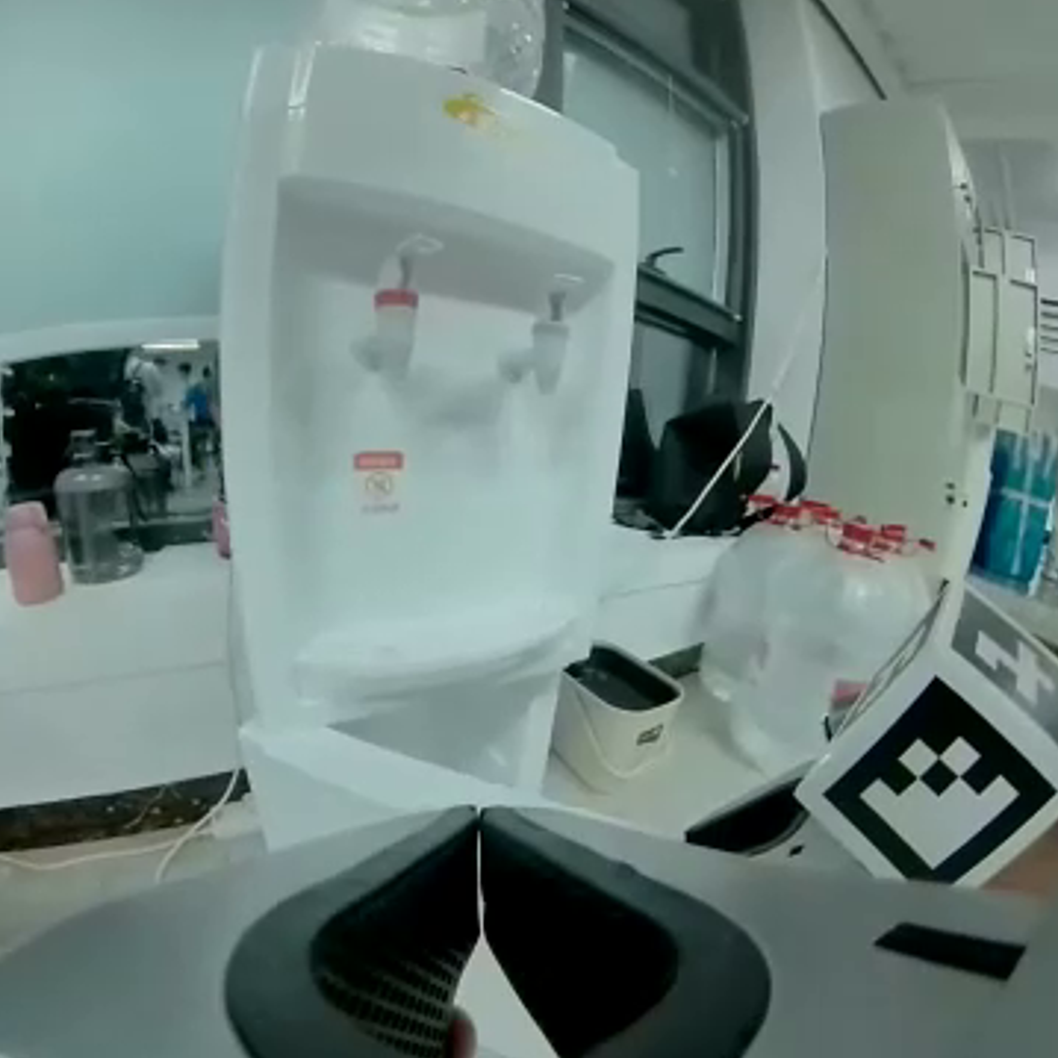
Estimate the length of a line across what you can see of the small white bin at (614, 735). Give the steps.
True size ≈ 24.5 cm
Edge pixels: (565, 763), (659, 669)
Size in the image = √((659 - 565)² + (763 - 669)²) = 133 px
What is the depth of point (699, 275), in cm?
115.3
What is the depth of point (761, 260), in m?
1.116
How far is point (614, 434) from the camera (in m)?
0.338
